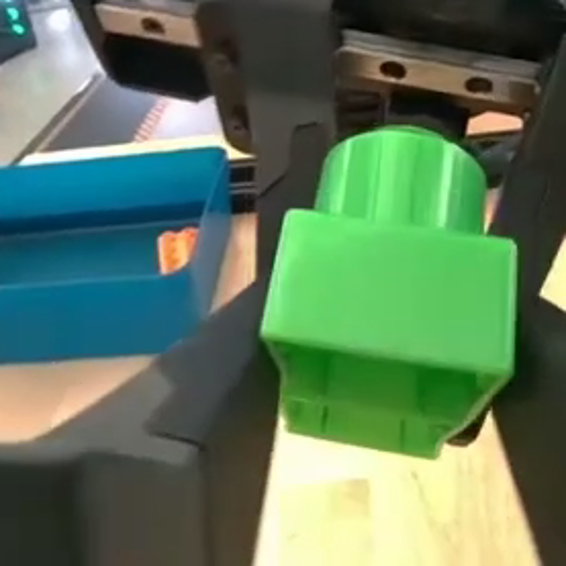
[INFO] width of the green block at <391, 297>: 0.030 m.
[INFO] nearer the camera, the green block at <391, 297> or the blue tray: The green block.
